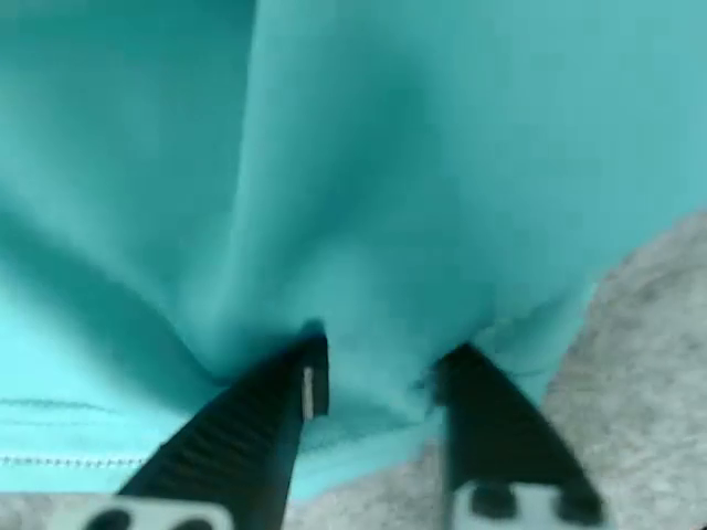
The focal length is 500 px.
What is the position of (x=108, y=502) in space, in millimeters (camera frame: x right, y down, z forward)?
(-36, 35, 74)

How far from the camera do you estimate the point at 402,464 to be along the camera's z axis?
5.98 inches

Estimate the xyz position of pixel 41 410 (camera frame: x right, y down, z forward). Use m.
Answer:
(-0.075, 0.035, 0.121)

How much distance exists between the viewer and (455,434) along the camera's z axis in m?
0.094

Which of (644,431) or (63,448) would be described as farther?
(644,431)

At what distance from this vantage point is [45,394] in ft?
0.387

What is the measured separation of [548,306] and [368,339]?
0.043 m

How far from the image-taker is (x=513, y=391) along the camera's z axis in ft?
0.343

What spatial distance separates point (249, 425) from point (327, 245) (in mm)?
40

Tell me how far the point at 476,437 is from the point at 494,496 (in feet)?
0.058

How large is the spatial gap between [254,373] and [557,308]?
7.2 cm

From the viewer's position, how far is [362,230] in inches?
4.18

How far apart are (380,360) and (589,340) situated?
2.17 inches

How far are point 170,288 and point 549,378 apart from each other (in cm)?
10.0

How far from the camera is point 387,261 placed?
11.0 cm

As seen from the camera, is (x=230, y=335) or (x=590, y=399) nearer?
(x=230, y=335)

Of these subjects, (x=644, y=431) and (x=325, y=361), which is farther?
(x=644, y=431)

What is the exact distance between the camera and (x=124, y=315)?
11.1 cm

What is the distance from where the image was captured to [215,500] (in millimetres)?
80

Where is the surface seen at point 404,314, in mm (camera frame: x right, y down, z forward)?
(12, 11, 117)

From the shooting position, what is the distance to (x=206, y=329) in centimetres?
11.5
